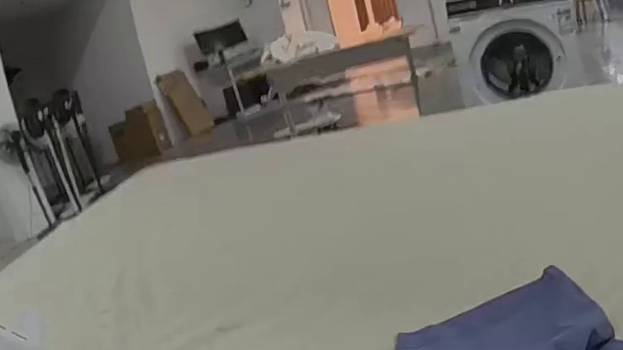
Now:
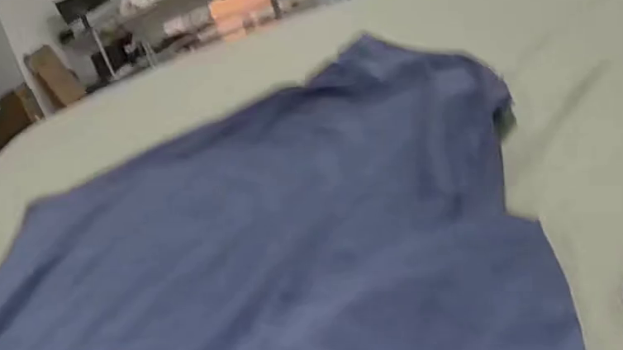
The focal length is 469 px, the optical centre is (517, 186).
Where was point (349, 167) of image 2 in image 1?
out of view
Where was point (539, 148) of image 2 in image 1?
out of view
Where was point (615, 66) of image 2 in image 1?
out of view
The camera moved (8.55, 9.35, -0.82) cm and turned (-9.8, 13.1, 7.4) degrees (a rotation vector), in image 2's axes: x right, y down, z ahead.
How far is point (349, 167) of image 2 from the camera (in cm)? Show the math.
Match in image 1: out of view, so can't triangulate
Depth ≈ 36.2 cm
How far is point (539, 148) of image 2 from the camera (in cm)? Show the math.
Match in image 1: out of view, so can't triangulate
Depth ≈ 34.4 cm
